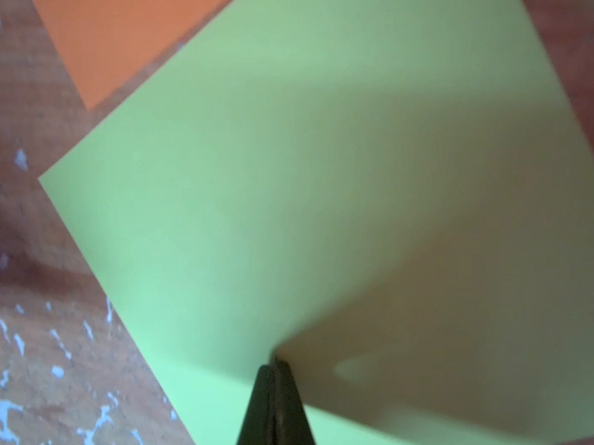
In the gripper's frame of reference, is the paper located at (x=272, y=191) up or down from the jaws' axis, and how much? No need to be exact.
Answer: 2 inches up
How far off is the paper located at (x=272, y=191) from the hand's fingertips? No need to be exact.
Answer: 2 inches
